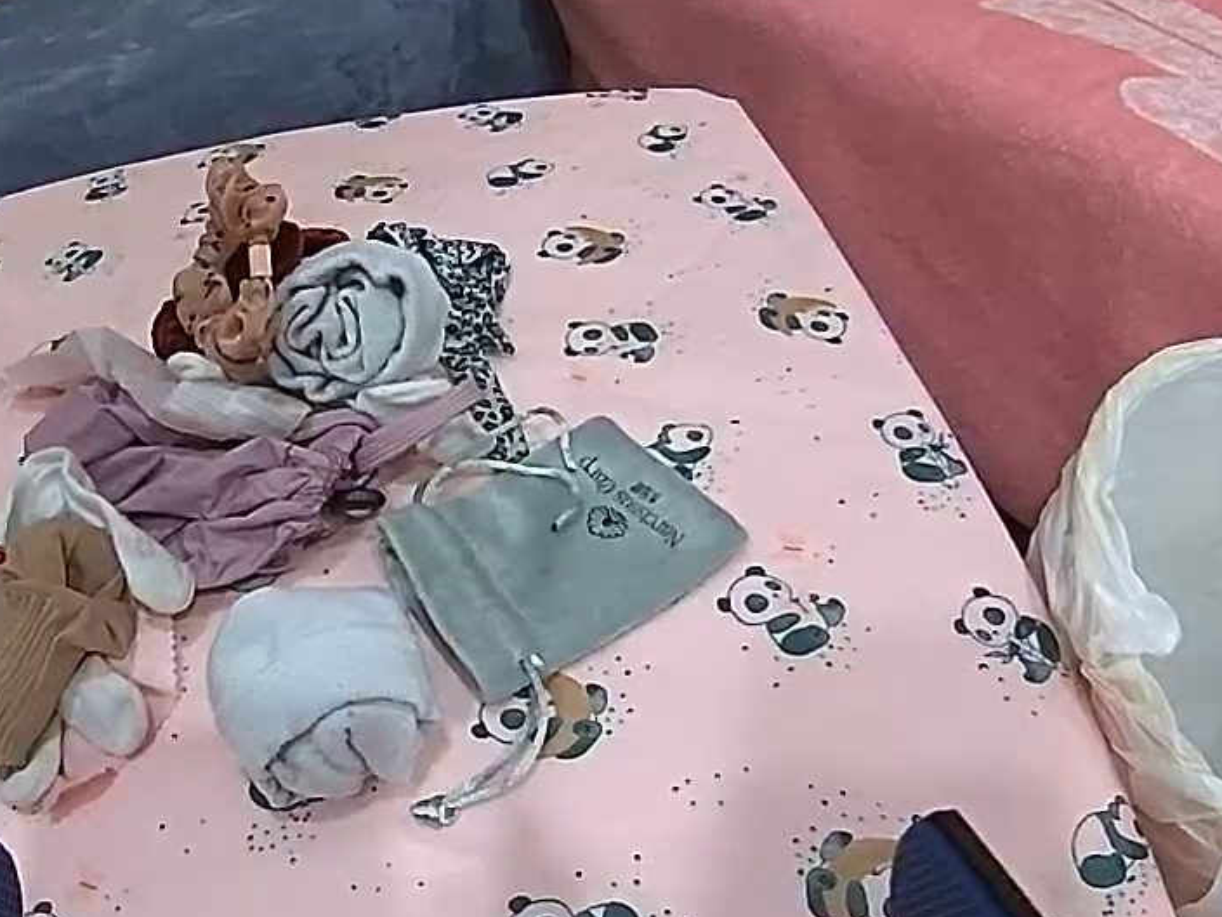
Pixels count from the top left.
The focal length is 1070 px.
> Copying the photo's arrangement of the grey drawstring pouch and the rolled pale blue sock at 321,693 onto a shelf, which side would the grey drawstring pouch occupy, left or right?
right
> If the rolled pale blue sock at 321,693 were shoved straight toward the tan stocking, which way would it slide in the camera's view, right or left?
left
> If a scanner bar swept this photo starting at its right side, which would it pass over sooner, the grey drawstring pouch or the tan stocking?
the grey drawstring pouch
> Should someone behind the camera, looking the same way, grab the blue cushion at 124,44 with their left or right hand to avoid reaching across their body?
left
